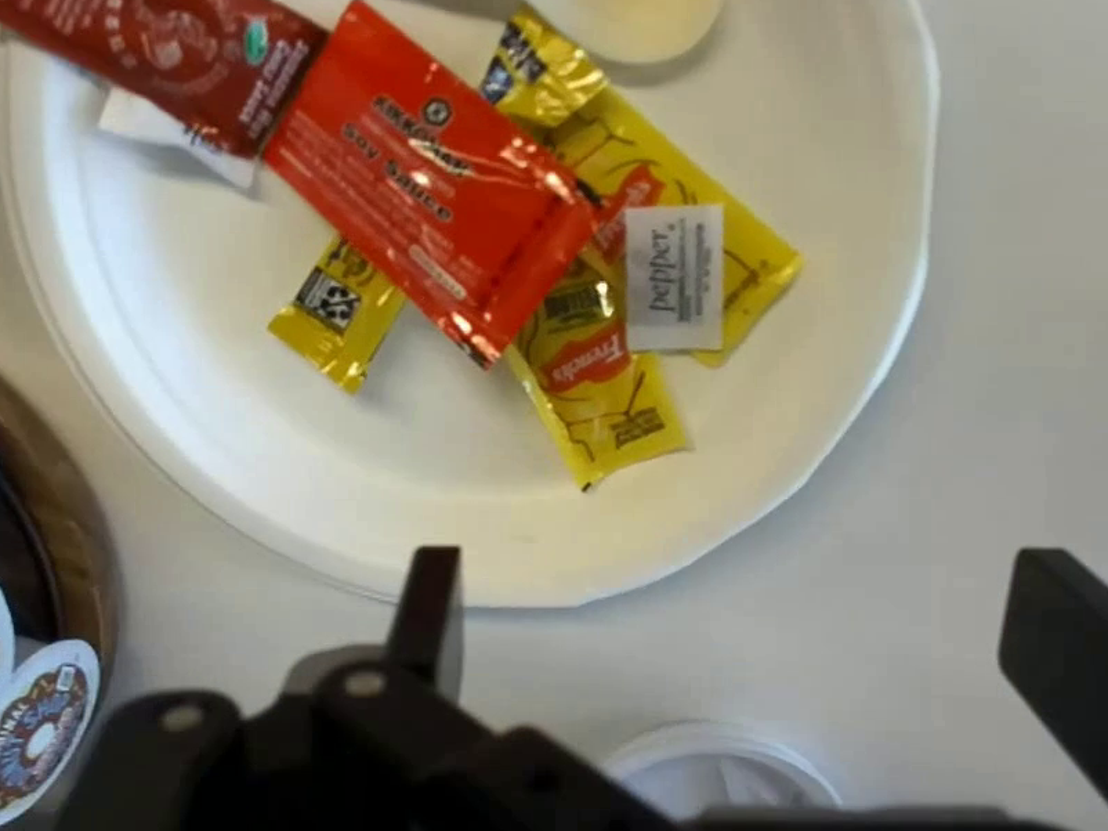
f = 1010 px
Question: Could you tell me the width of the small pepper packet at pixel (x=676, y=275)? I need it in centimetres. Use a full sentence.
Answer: The real-world width of the small pepper packet at pixel (x=676, y=275) is close to 2.5 cm.

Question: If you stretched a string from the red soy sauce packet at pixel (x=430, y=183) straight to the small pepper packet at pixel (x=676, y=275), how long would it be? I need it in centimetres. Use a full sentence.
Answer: Between the red soy sauce packet at pixel (x=430, y=183) and the small pepper packet at pixel (x=676, y=275), the distance is 6.7 cm.

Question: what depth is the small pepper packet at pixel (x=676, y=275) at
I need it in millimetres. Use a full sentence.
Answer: Seen from the camera, the small pepper packet at pixel (x=676, y=275) lies at a depth of 259 mm.

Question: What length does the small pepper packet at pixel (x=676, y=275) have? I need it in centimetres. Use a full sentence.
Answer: The maximum extent of the small pepper packet at pixel (x=676, y=275) is roughly 3.7 cm.

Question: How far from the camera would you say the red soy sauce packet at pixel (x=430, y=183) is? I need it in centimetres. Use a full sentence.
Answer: The red soy sauce packet at pixel (x=430, y=183) sits 23.6 cm from the camera.

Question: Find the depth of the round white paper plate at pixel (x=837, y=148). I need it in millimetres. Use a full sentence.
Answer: The round white paper plate at pixel (x=837, y=148) is at a depth of 245 mm.

